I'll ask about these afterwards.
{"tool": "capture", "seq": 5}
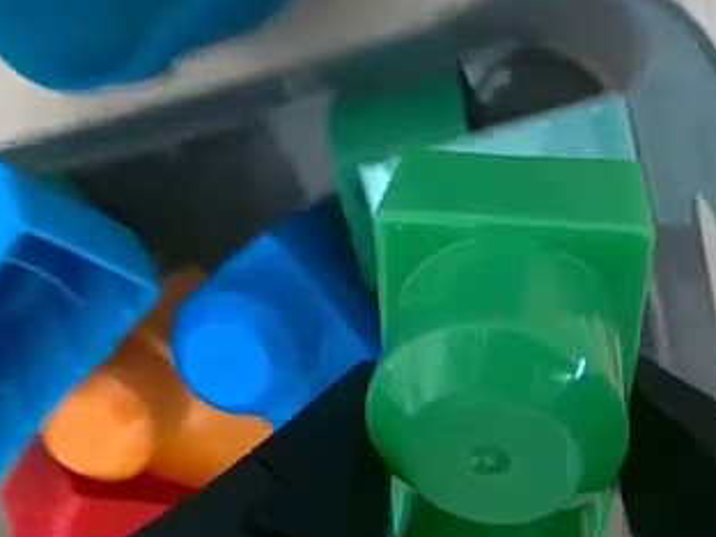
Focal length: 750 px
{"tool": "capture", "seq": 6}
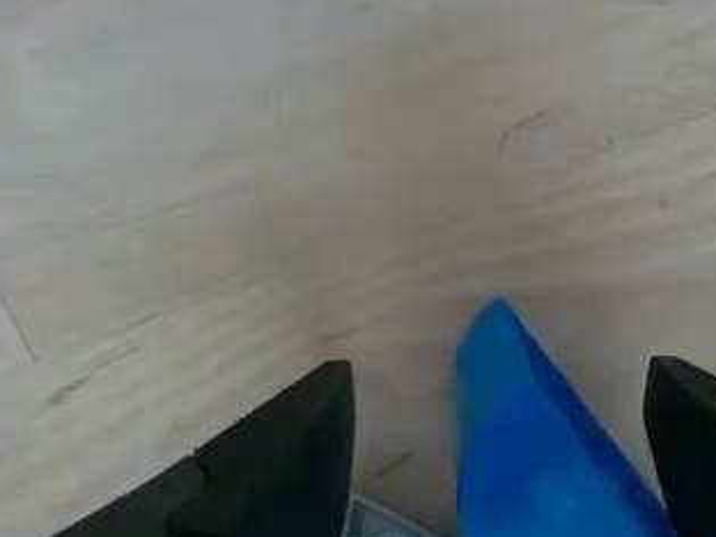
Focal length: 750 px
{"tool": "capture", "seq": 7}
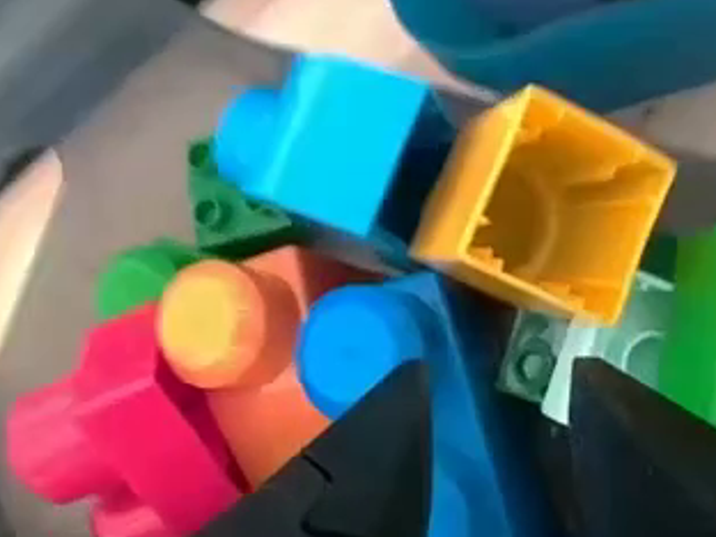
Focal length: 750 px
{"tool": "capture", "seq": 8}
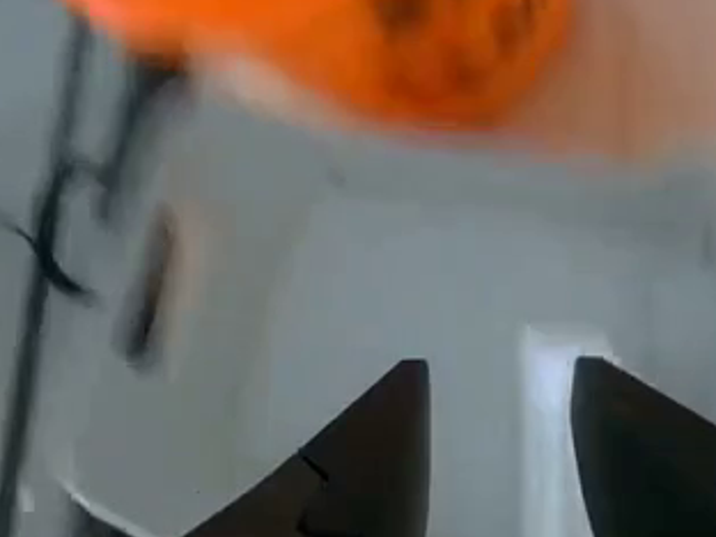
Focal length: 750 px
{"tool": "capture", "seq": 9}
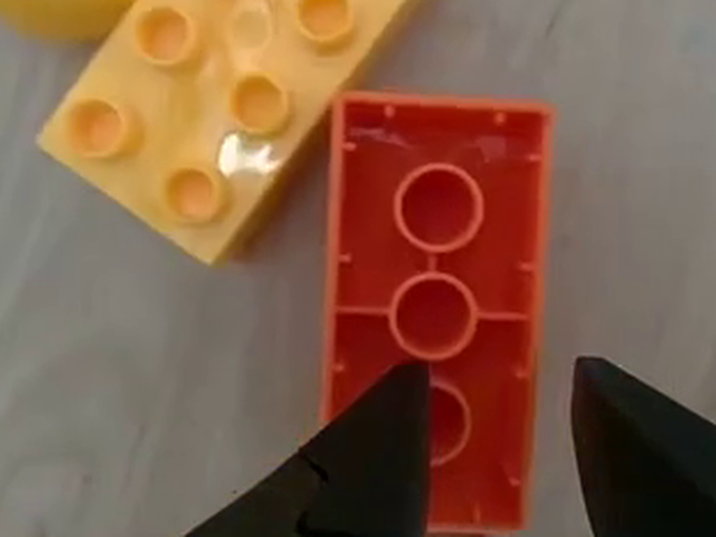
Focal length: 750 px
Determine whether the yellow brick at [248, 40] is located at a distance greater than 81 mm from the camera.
Yep.
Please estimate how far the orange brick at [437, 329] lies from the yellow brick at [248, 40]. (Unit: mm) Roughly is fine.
Looks like 50 mm.
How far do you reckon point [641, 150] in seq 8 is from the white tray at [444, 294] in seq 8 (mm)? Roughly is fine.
About 85 mm apart.
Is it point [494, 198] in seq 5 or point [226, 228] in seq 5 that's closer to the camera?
Should be point [494, 198] in seq 5.
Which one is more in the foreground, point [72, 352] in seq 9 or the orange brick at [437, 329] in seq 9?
I'd say the orange brick at [437, 329] in seq 9.
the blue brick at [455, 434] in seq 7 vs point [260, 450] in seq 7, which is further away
The more distant is point [260, 450] in seq 7.
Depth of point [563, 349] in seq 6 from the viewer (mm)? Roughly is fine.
Looks like 117 mm.
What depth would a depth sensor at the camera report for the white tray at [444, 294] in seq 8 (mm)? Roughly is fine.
Around 269 mm.
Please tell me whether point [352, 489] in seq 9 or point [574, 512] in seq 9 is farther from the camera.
Point [574, 512] in seq 9 is the more distant one.
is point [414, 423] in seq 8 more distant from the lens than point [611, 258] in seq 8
Nope.
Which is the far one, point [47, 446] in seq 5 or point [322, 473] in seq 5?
Point [47, 446] in seq 5 sits farther back.
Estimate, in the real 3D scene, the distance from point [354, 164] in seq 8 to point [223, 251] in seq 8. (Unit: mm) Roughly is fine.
61 mm or so.
